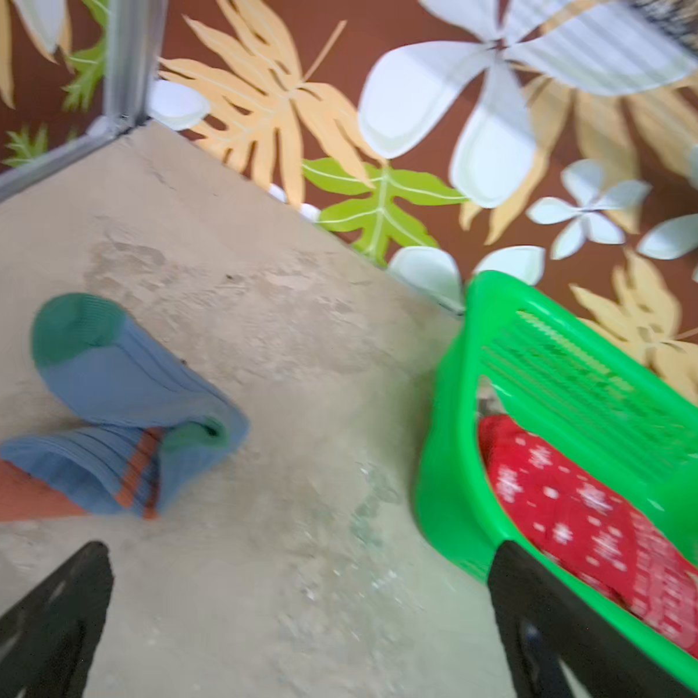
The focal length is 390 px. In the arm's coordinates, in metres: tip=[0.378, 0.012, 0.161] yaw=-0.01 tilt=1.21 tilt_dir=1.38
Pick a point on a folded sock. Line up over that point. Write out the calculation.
Folded sock: at (126, 416)
Going straight down, the gripper lands at: (185, 634)
Offset right in the image ≈ -0.056 m
Offset up in the image ≈ 0.091 m
Image right, in the arm's axes = (cos(yaw), sin(yaw)) = (cos(-0.01), sin(-0.01)) = (1.000, -0.010)
Image up, in the arm's axes = (-sin(yaw), cos(yaw)) = (0.010, 1.000)
Move = offset right × image right + offset up × image up = -0.056 × (1.000, -0.010) + 0.091 × (0.010, 1.000) = (-0.055, 0.092) m
Target = tip + move = (0.378, 0.012) + (-0.055, 0.092) = (0.323, 0.104) m
Length of the move = √((-0.055)² + 0.092²) = 0.107 m
Lined up before moving (within 0.02 m)? 0.107 ≥ 0.02, so no
